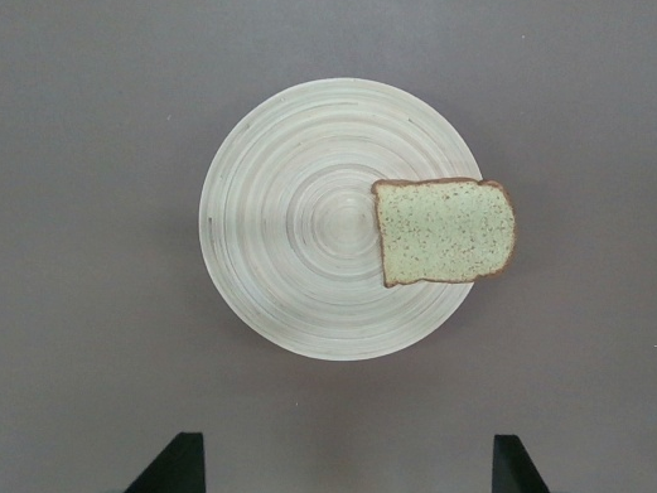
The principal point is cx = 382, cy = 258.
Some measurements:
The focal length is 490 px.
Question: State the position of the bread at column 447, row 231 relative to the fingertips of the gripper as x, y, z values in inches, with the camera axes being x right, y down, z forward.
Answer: (3.0, -3.6, 13.4)

